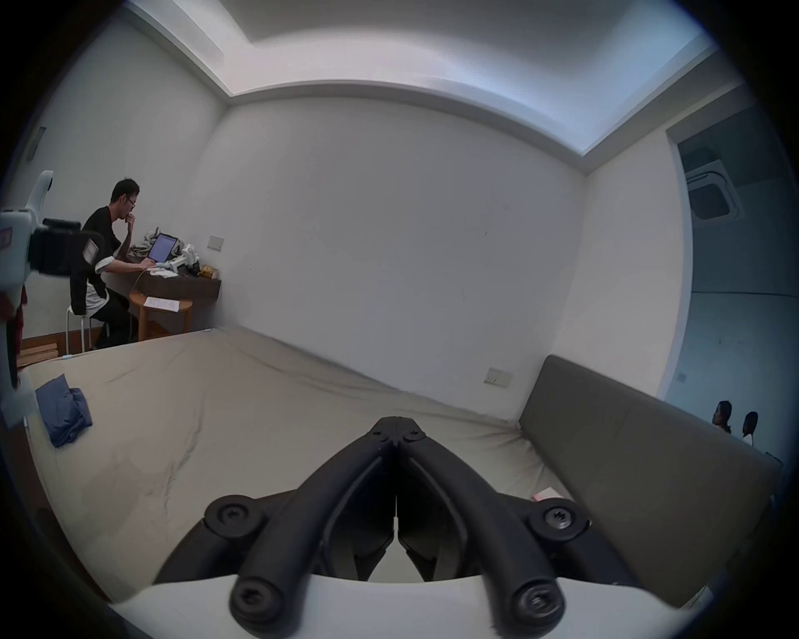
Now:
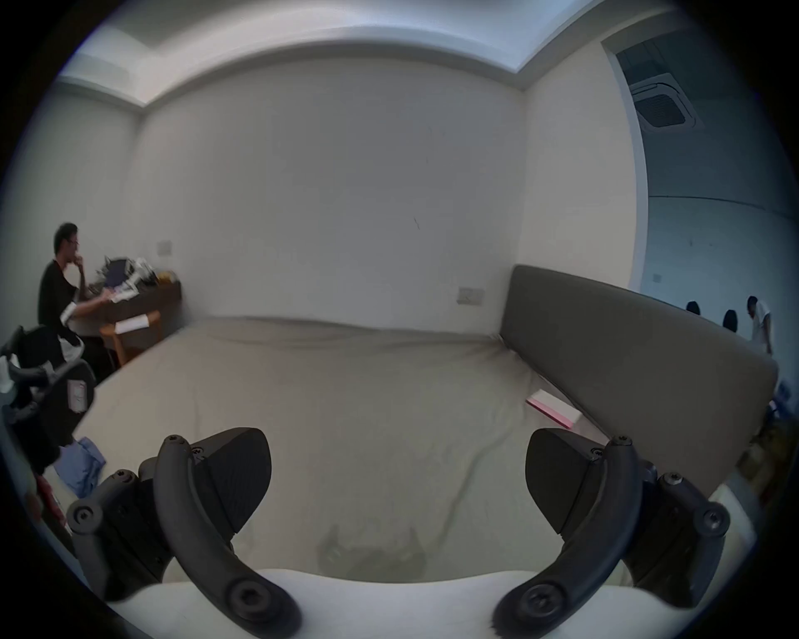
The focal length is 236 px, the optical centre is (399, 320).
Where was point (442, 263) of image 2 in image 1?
[479, 341]
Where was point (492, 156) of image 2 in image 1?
[547, 243]
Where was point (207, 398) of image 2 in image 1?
[215, 408]
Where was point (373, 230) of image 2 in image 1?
[420, 293]
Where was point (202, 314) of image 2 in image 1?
[233, 321]
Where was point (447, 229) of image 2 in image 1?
[490, 308]
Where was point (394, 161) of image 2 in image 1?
[454, 230]
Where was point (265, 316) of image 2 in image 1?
[293, 345]
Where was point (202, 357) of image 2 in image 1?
[221, 364]
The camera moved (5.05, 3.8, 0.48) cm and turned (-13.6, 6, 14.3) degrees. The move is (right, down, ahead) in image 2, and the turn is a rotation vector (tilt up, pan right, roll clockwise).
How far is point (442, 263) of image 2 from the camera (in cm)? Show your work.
Same point in image 1: (479, 341)
Lens distortion: small
Corrected for the turn = (479, 341) rotated by (13.6, -6, -14.3) degrees = (449, 268)
Shift in x = 449 - 442 = 7 px, too small to triangulate
Depth by eye: about 136.8 cm
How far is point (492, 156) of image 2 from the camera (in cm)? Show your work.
Same point in image 1: (547, 243)
Lens distortion: too large to triangulate
Depth by eye: about 118.3 cm
